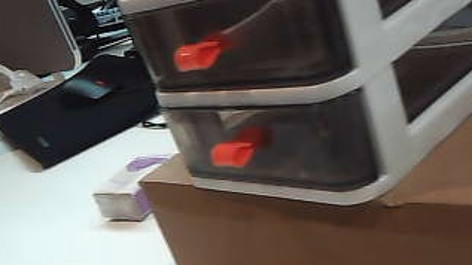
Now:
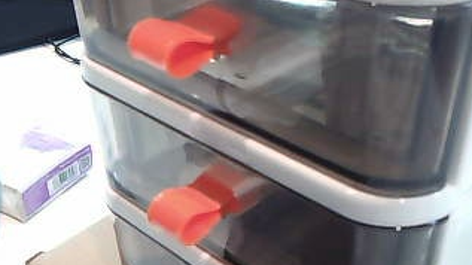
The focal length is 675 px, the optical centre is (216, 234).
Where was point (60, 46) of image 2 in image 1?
[146, 121]
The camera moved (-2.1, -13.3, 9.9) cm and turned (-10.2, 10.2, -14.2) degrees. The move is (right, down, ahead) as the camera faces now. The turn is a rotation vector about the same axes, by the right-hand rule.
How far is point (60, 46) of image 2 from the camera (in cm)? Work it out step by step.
In image 1: (146, 121)
Lens distortion: small
Without the rotation = (146, 121) rotated by (10.2, -10.2, 14.2) degrees = (64, -44)
Disparity in y = -44 − 46 = -90 px
Pixels from centre = -44 − 234 = -278 px
Depth = (focal length × move down − pixels from centre × move ahead) ÷ disparity = (675 × (-13.3) − (-278) × 9.9) ÷ (-90) = (-8977.5 − (-2752.2)) ÷ (-90) = -6225.3 ÷ (-90) = 69.2 cm
